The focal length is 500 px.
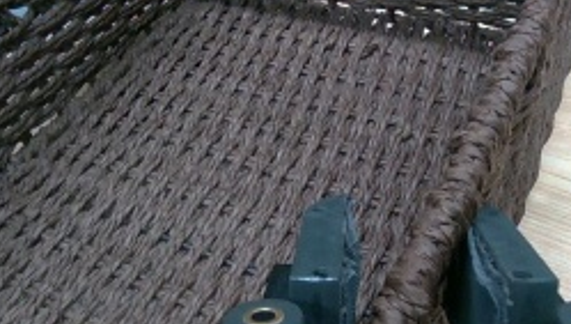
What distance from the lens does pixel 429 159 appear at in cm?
22.1

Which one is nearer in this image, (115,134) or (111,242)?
(111,242)

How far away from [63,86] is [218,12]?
0.101 meters

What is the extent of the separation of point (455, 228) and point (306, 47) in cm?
22.3

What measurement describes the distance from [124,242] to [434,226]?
0.182 meters

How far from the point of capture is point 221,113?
0.896 feet

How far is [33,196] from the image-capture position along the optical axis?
0.267 meters

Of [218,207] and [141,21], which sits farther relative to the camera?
[141,21]

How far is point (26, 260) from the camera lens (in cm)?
24.0

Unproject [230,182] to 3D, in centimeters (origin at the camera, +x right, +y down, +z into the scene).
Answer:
(-2.5, 1.0, 24.2)

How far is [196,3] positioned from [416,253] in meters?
0.297

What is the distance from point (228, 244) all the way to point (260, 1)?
0.558ft

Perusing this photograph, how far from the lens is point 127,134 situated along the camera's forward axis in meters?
0.280

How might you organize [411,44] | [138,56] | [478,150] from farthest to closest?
1. [138,56]
2. [411,44]
3. [478,150]

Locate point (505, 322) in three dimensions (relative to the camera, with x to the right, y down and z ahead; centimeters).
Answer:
(3.2, 2.3, 6.8)

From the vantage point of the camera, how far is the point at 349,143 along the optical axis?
239 mm

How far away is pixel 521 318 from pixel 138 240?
0.194 meters

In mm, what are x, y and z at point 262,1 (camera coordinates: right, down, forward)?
(-12, -98, 322)

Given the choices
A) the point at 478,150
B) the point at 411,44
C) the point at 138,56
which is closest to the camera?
the point at 478,150

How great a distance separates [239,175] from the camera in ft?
0.799

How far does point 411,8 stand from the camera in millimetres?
269

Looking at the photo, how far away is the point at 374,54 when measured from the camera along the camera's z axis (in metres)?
0.275

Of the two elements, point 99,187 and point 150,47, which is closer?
point 99,187
